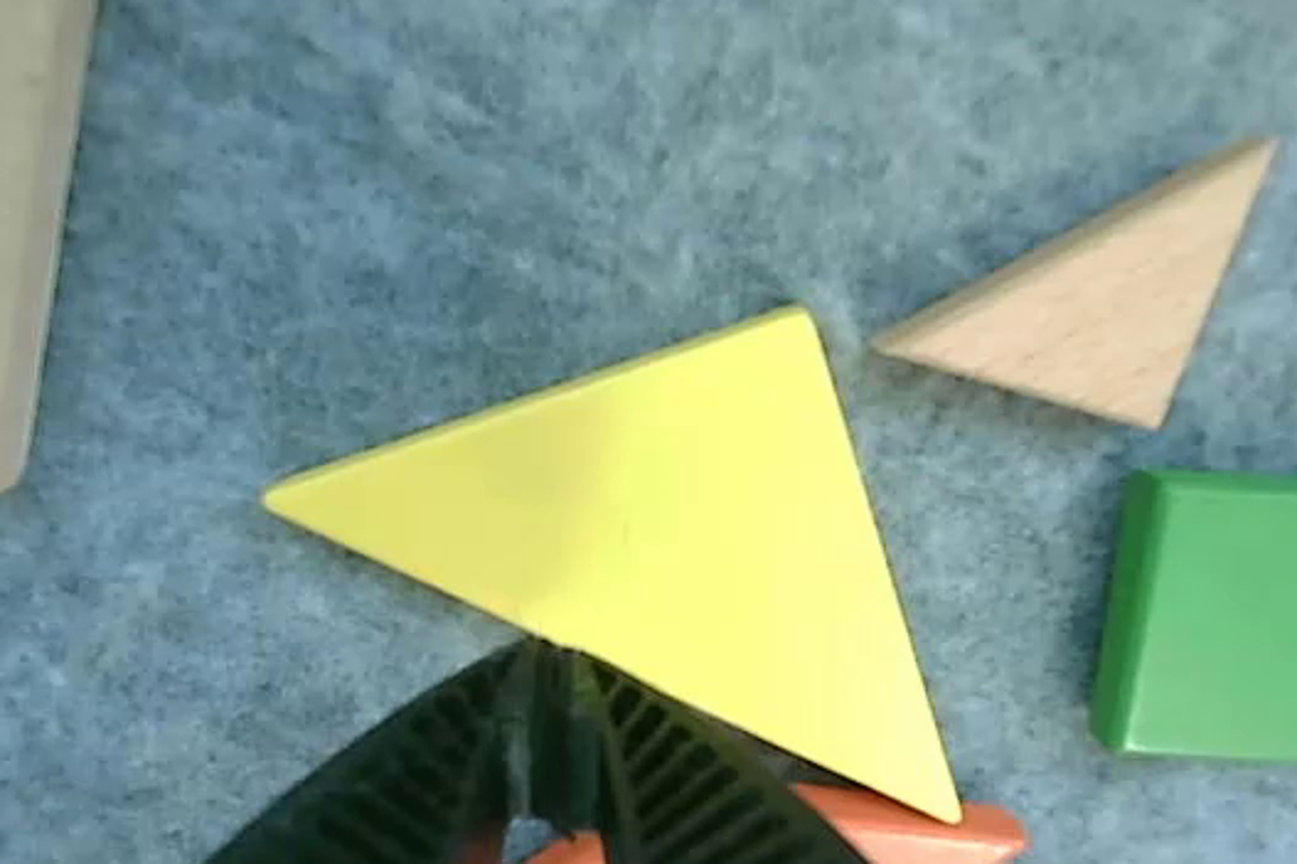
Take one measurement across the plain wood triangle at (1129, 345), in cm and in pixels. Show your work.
Real size ≈ 2.4 cm
Edges: (1068, 232), (1166, 414)
Size in the image = √((1166 − 1068)² + (414 − 232)²) = 207 px
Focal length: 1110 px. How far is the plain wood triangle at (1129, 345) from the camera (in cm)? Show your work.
Depth = focal length × real size ÷ size in the image = 1110 × 2.4 ÷ 207 = 12.9 cm
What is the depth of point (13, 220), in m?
0.12
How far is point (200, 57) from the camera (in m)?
0.13
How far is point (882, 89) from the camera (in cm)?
12.9
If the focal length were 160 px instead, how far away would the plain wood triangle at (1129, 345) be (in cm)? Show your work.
Depth = focal length × real size ÷ size in the image = 160 × 2.4 ÷ 207 = 1.9 cm
